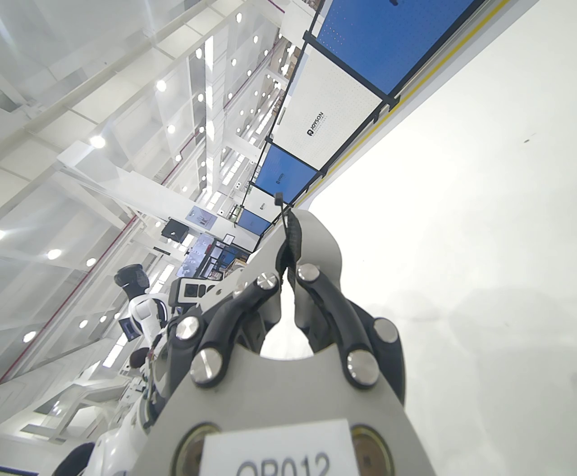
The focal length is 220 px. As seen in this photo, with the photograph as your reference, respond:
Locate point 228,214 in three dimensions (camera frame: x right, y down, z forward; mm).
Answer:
(-1930, -411, 6418)

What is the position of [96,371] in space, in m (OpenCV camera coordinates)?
(-4.990, 3.678, 5.102)

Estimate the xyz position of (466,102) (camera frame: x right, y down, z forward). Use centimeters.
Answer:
(22.6, -16.2, 26.3)

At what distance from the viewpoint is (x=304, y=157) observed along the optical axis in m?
3.11

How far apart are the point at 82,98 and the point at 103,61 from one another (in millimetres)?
974

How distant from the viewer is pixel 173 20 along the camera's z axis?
5.09m

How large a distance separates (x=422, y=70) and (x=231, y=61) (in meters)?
6.49

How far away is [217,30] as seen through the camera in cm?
531.3

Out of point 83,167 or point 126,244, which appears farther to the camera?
point 126,244

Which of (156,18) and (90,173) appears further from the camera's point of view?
(156,18)

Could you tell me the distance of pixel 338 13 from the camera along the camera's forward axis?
1.67m

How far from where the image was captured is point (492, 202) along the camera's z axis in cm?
17.7

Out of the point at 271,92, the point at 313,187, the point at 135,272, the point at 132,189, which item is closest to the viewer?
the point at 135,272

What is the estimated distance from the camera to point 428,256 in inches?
8.25

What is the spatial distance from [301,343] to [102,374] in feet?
25.33

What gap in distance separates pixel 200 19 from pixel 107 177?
4655mm

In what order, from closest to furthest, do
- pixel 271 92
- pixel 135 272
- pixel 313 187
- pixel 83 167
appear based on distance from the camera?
pixel 135 272 → pixel 313 187 → pixel 83 167 → pixel 271 92

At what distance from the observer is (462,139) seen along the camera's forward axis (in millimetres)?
241

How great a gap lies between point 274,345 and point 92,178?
19.172 feet

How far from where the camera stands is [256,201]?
180.15 inches

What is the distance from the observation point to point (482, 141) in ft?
0.71

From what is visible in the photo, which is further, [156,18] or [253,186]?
[156,18]

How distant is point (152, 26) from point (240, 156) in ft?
11.81
